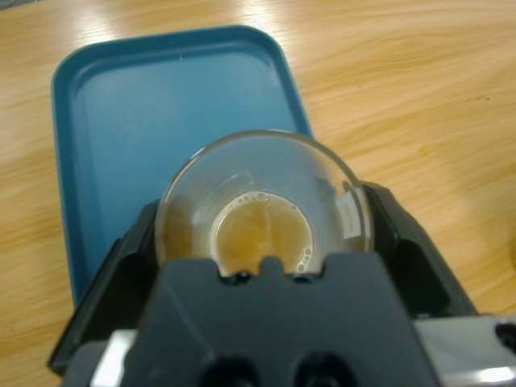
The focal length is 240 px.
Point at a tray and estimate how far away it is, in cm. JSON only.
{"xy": [139, 102], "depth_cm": 17.9}
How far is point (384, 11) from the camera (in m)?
0.235
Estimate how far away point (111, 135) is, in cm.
17.1
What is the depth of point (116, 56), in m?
0.183
